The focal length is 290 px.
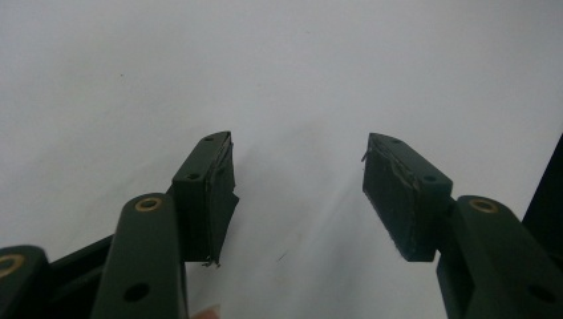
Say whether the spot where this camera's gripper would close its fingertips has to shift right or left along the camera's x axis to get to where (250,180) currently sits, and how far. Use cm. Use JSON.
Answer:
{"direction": "left", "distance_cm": 1.8}

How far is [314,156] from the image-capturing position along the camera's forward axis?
134 millimetres

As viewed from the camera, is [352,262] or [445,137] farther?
[445,137]

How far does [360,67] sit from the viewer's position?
15.2cm

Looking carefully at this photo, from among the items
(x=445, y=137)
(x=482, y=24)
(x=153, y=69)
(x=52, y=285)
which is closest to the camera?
(x=52, y=285)

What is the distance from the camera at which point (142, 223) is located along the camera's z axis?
6.5cm

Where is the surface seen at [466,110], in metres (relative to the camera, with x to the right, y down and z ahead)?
(0.102, -0.027, 0.158)

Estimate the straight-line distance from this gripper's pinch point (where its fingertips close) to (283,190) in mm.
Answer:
27

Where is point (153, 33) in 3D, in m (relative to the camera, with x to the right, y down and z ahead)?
(-0.061, -0.060, 0.136)

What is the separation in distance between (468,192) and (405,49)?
0.084 m

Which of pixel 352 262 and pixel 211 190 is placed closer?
pixel 211 190

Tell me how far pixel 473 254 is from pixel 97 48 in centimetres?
15.7

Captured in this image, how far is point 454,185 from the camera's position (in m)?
0.145

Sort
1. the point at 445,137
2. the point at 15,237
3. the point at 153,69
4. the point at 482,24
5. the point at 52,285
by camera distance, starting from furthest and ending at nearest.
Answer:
the point at 482,24, the point at 445,137, the point at 153,69, the point at 15,237, the point at 52,285

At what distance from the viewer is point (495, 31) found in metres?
0.178

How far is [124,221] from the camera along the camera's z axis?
0.216 feet

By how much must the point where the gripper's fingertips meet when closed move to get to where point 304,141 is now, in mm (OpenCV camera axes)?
(6, -4, 28)

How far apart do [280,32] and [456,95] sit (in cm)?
10.3

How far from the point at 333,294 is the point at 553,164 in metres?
0.148

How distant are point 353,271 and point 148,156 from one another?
0.101 m

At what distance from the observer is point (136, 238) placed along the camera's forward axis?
61 millimetres

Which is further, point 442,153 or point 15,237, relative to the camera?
point 442,153

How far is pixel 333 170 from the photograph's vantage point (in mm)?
135

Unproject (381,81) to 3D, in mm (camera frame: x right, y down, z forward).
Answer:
(53, -41, 153)

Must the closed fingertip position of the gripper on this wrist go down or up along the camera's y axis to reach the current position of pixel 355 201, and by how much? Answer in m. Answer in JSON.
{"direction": "down", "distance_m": 0.024}

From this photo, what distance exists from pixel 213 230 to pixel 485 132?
6.14 inches

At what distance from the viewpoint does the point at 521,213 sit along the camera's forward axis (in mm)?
148
